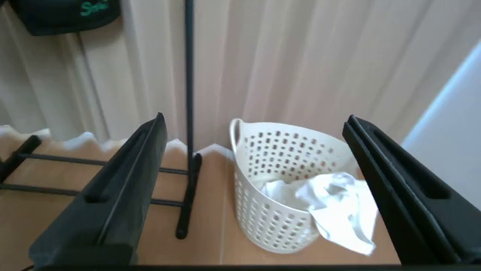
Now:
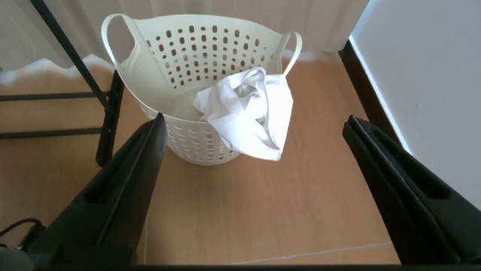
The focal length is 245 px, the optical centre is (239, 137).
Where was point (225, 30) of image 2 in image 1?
[304, 138]
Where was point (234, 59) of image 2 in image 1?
[305, 160]
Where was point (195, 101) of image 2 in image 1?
[263, 189]
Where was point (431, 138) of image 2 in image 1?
out of view
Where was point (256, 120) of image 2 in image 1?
[348, 216]
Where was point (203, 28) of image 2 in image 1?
[286, 134]
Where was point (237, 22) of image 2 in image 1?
[316, 133]
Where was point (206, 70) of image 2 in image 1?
[277, 165]
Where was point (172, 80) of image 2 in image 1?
[250, 169]
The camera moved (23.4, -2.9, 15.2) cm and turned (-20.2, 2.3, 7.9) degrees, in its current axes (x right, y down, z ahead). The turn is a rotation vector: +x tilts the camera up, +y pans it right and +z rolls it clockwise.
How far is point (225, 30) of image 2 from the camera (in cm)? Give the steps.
Same point in image 1: (304, 138)
Lens distortion: small
Corrected for the turn = (304, 138) rotated by (20.2, -2.3, -7.9) degrees = (291, 40)
Parallax in x = 291 − 225 = 66 px
Pixels from centre = 291 − 239 = 52 px
Depth = (focal length × move right − pixels from centre × move ahead) ÷ parallax = (245 × 23.4 − 52 × 15.2) ÷ 66 = (5733 − 790.4) ÷ 66 = 4942.6 ÷ 66 = 74.9 cm
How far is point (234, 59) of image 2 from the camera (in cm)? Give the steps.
Same point in image 1: (305, 160)
Lens distortion: small
Corrected for the turn = (305, 160) rotated by (20.2, -2.3, -7.9) degrees = (293, 64)
Parallax in x = 293 − 234 = 59 px
Pixels from centre = 293 − 239 = 54 px
Depth = (focal length × move right − pixels from centre × move ahead) ÷ parallax = (245 × 23.4 − 54 × 15.2) ÷ 59 = (5733 − 820.8) ÷ 59 = 4912.2 ÷ 59 = 83.3 cm
